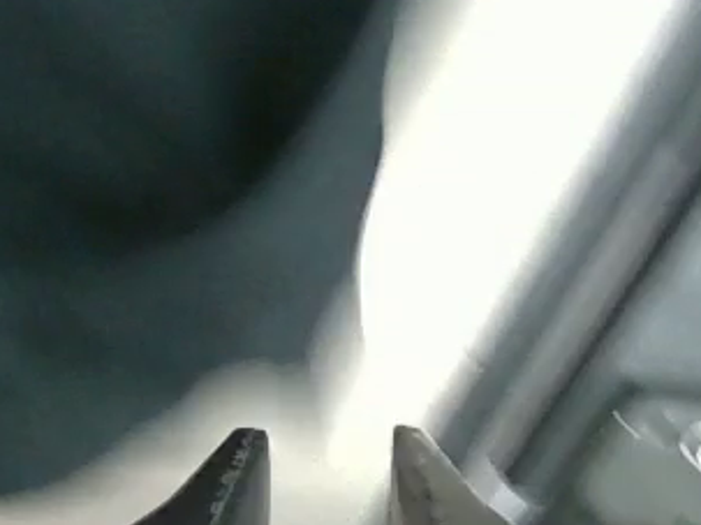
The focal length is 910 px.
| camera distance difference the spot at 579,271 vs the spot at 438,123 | 0.04 meters |
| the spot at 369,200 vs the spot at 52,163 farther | The spot at 369,200 |
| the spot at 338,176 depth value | 0.19 meters |
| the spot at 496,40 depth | 0.19 meters |
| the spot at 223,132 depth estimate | 0.18 meters |
